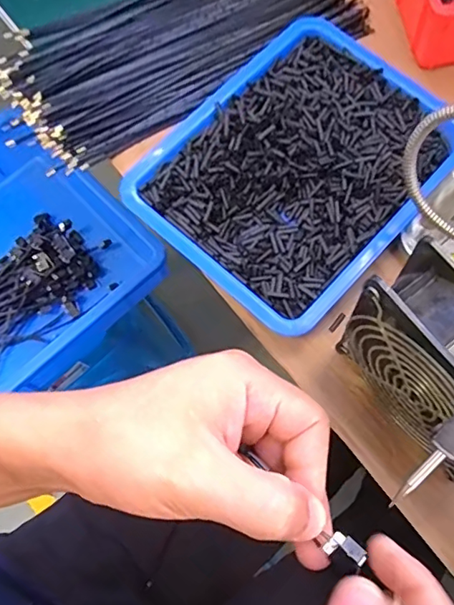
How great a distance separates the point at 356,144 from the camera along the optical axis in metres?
0.39

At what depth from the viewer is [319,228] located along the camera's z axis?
378 millimetres

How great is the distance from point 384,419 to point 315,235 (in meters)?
0.14

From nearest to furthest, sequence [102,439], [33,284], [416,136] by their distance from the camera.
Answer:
[102,439] < [416,136] < [33,284]

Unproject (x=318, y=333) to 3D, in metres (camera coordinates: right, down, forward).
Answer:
(0.065, 0.023, 0.365)

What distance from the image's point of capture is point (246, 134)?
0.40 meters

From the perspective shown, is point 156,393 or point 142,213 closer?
point 156,393

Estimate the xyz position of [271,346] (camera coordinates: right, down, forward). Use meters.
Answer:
(0.032, 0.032, 0.365)

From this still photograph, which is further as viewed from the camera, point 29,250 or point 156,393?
point 29,250

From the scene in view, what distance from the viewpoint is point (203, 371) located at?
22.1 cm

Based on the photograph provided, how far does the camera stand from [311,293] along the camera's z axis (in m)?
0.36

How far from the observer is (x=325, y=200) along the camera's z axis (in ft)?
1.25

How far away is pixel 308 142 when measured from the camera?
39.5 cm

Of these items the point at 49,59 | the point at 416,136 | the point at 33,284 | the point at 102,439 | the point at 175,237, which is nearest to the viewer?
the point at 102,439

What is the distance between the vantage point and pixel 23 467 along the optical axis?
22.4 centimetres

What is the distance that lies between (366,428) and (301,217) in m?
0.16

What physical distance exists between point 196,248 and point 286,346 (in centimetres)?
9.3

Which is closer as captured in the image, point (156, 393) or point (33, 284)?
point (156, 393)

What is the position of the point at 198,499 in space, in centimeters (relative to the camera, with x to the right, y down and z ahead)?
(-1.0, 7.3, 18.9)

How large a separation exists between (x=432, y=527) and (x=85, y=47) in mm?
455

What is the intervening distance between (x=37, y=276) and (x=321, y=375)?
44.4cm

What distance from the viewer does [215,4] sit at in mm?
483

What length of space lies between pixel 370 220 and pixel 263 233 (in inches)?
3.02
